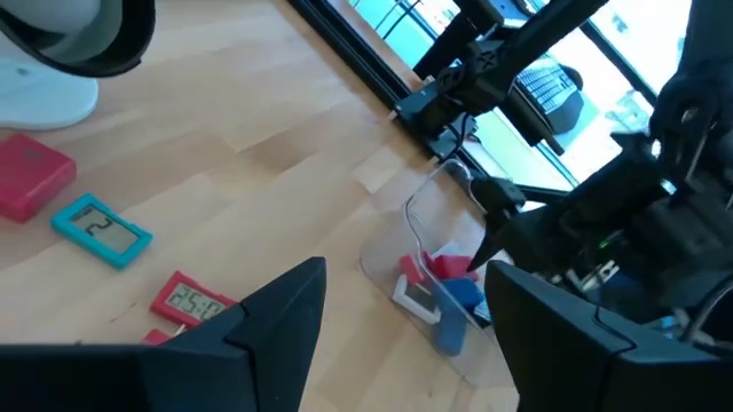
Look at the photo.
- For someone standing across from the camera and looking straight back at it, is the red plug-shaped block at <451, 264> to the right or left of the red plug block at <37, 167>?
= left
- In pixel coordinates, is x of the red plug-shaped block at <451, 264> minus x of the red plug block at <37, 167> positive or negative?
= positive
